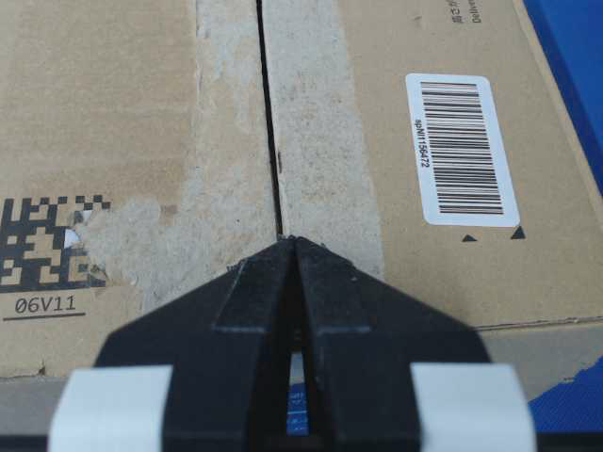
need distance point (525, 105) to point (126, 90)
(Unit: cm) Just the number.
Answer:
11.2
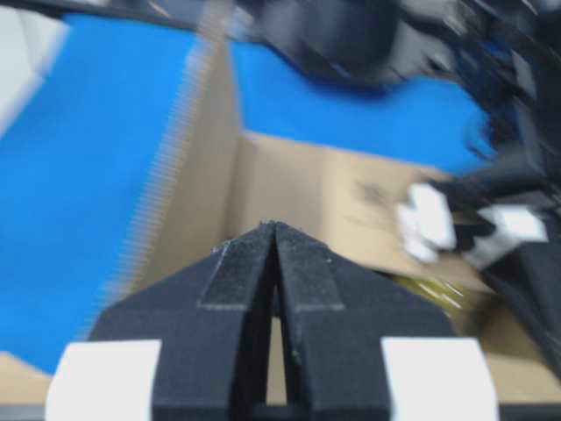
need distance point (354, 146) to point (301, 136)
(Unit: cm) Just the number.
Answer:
4.9
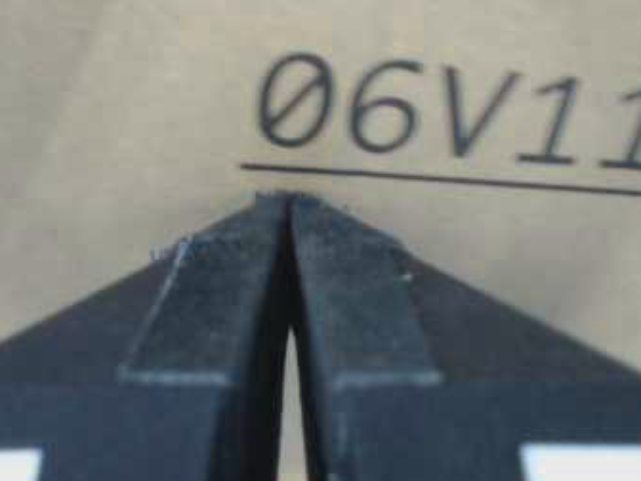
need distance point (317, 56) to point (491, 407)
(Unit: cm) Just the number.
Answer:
6.3
